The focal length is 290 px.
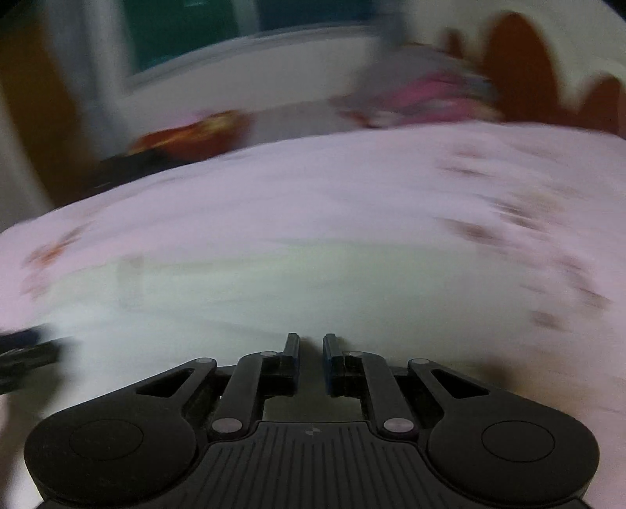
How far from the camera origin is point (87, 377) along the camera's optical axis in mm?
165

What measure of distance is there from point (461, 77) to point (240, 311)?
1.246 m

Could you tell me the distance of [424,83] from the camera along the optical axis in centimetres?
93.2

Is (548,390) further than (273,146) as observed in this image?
No

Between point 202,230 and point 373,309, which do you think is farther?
point 202,230

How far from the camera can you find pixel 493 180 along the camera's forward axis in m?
0.263

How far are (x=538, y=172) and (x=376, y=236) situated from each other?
0.255 metres

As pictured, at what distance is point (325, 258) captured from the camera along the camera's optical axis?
21.6 centimetres

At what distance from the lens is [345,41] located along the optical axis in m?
1.269

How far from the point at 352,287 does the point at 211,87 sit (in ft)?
5.664

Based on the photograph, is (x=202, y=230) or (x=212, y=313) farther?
(x=202, y=230)

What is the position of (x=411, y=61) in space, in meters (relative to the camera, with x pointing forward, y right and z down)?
(1.016, 0.444, -0.955)

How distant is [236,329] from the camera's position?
0.184 metres

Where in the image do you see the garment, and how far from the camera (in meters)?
[274, 298], 0.197 meters

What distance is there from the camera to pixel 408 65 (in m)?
1.016

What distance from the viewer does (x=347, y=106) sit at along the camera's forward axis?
1290mm

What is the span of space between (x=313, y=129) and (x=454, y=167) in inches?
38.72

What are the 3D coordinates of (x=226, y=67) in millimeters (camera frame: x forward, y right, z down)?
(1320, -501, -1172)
